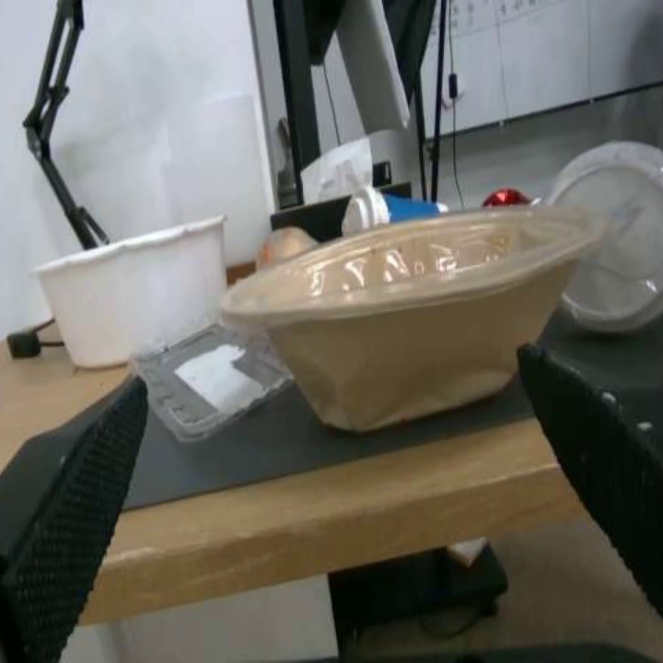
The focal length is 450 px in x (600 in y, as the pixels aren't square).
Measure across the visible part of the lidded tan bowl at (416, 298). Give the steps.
Real size ≈ 10.9 cm
Opposite edges: (396, 225), (447, 409)
Apparent size = √((447 − 396)² + (409 − 225)²) = 191 px
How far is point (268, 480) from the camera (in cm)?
22.4
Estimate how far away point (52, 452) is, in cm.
8.6
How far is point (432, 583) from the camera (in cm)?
110.6
